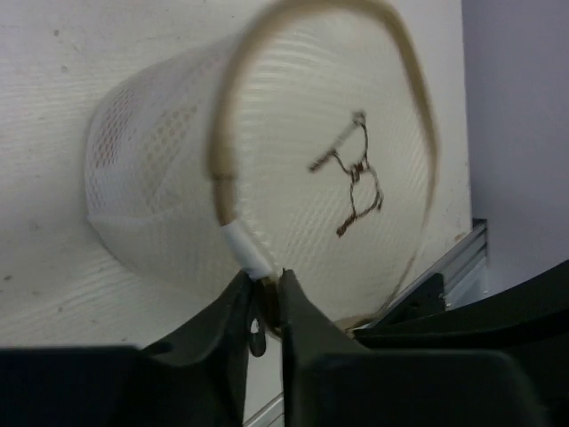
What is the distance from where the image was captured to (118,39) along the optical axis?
207mm

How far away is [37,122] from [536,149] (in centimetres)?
64.6

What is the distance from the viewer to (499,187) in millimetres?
604

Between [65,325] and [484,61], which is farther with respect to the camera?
[484,61]

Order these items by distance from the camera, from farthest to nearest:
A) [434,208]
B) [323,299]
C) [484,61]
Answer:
[484,61], [434,208], [323,299]

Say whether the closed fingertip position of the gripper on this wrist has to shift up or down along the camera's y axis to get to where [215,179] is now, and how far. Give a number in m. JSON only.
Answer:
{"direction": "up", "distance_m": 0.038}

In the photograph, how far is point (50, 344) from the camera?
0.640ft

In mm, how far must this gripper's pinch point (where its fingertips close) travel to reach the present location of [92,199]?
117

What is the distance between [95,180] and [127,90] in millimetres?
54

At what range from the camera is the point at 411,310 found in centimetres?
45.1

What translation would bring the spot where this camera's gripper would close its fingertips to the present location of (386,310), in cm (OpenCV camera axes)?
(12.9, 9.5, 28.8)

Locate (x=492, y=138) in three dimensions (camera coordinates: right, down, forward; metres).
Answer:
(0.346, -0.133, 0.585)

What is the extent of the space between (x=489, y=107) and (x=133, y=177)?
23.70 inches

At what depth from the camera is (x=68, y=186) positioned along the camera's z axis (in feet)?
0.640

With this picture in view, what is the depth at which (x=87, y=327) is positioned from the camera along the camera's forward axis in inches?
8.16

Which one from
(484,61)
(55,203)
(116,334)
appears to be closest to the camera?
(55,203)

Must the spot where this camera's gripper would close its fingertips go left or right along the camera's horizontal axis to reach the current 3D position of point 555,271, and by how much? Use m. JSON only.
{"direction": "right", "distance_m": 0.111}

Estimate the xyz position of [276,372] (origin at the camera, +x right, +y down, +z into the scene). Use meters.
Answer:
(-0.013, 0.143, 0.316)

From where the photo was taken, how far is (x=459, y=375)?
32 mm

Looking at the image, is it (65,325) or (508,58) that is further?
(508,58)

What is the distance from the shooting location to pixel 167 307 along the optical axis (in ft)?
0.791

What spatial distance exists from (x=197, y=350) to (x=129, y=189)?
119mm

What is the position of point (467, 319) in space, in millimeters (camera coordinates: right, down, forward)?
(74, 43, 144)

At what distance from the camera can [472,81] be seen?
0.576 metres

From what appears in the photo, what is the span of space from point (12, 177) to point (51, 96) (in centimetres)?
4.8
